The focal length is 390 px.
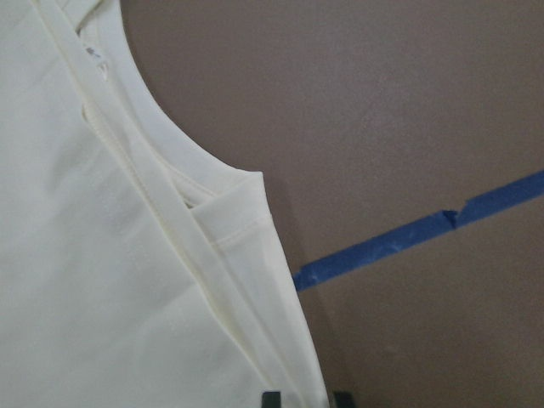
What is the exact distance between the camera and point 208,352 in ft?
0.546

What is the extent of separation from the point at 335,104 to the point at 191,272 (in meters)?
0.109

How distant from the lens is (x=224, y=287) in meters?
0.176

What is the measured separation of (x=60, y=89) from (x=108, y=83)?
0.032 m

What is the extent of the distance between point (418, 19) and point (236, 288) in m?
0.169

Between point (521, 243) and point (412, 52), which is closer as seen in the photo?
point (521, 243)

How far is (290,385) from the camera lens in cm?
15.7

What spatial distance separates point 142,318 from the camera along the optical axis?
17.8 centimetres

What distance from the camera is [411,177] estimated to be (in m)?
0.178

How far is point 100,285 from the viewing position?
0.188 metres

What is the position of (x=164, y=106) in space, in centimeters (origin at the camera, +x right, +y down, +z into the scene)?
(-6.0, -5.4, 21.9)

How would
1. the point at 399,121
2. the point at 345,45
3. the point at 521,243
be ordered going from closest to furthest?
the point at 521,243
the point at 399,121
the point at 345,45

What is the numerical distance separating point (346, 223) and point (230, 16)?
0.145 meters

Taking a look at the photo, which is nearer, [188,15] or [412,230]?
[412,230]

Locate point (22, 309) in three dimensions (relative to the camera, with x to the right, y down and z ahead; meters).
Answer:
(-0.122, 0.052, 0.190)

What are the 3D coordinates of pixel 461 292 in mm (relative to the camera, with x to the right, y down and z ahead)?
(77, 37, 160)

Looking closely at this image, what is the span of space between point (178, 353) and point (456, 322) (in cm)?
11.5

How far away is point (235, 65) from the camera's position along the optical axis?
0.723 feet

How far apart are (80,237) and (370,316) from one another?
14.5 cm

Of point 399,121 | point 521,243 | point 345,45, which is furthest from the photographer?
point 345,45

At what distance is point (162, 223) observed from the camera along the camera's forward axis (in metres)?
0.192

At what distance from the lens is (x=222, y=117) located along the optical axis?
0.687 feet

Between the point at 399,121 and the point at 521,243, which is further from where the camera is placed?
the point at 399,121
